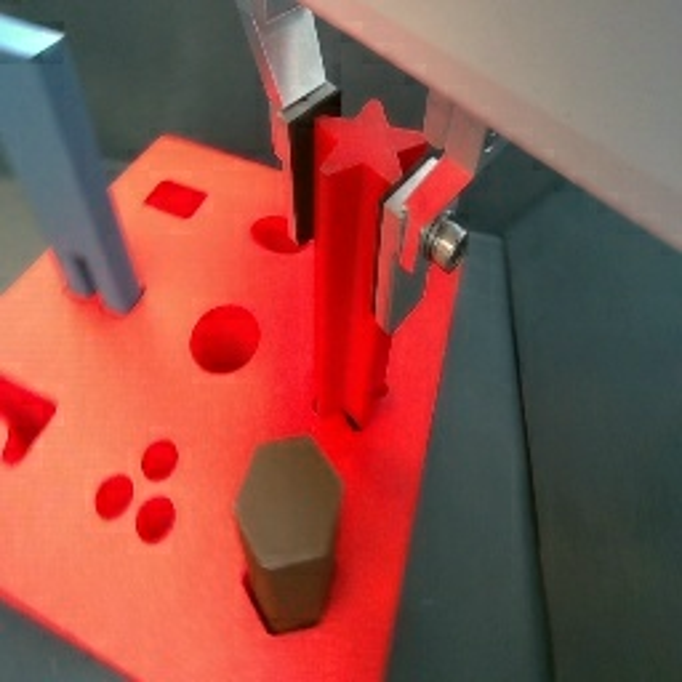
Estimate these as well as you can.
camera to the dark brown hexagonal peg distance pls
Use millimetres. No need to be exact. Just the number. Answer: 122
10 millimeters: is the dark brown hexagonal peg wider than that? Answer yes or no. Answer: yes
